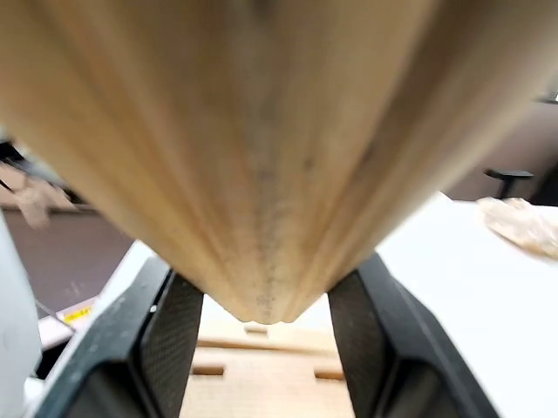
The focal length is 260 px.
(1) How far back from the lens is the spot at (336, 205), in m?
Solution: Around 0.048 m.
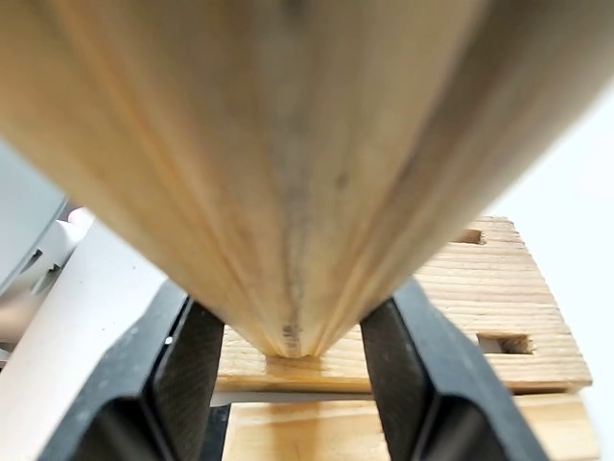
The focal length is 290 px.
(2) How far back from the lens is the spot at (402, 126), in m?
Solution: Around 0.035 m.
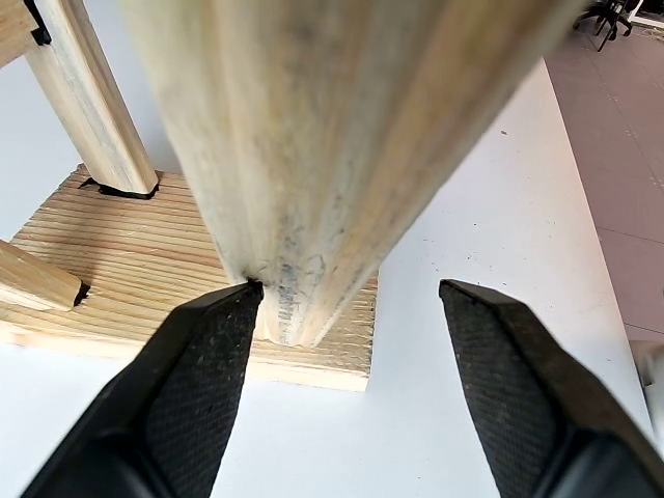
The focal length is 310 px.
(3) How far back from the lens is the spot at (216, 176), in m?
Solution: Around 0.068 m.
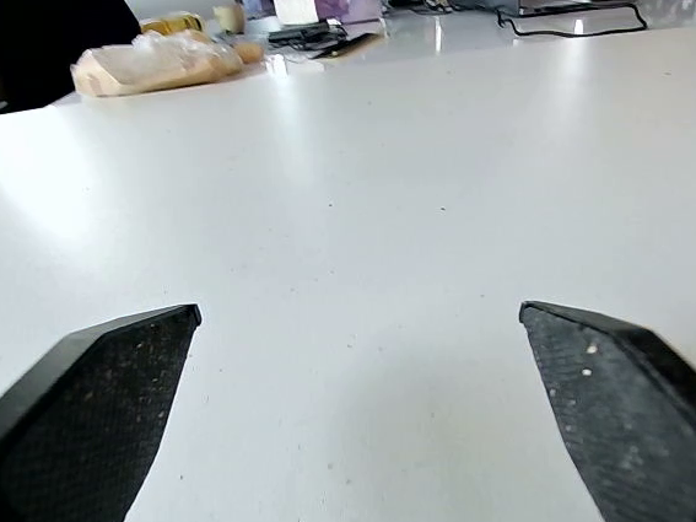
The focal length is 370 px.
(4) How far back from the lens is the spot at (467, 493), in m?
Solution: Around 0.094 m.
